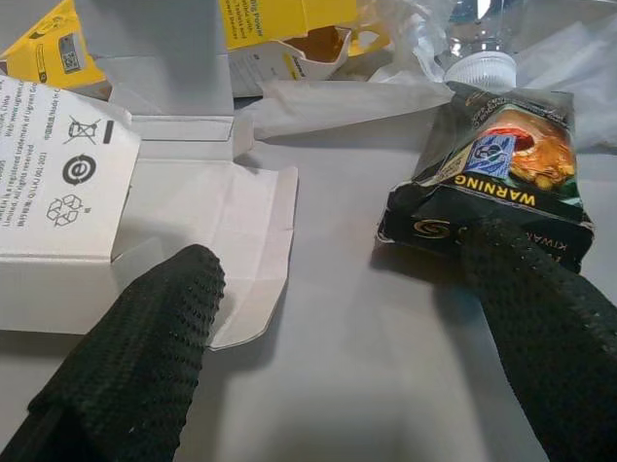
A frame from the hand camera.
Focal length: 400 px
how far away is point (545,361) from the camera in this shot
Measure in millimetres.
68 mm
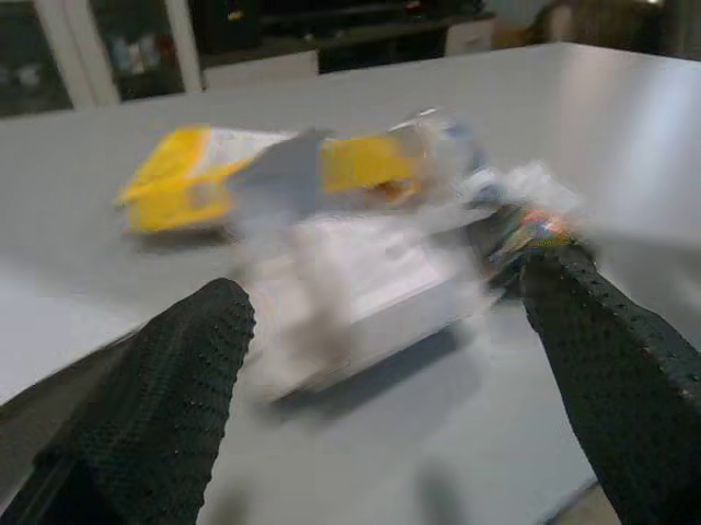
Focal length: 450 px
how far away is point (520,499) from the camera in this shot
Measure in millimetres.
181 mm
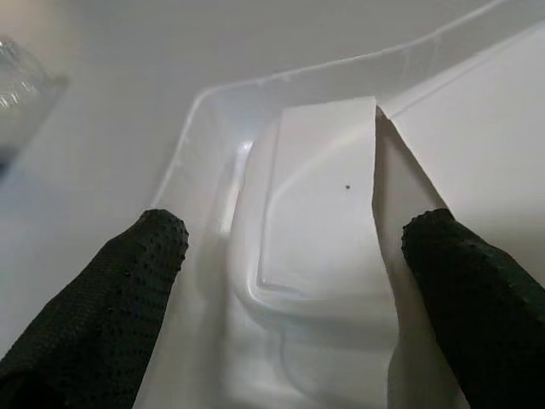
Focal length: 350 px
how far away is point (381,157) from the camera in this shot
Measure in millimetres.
107 mm
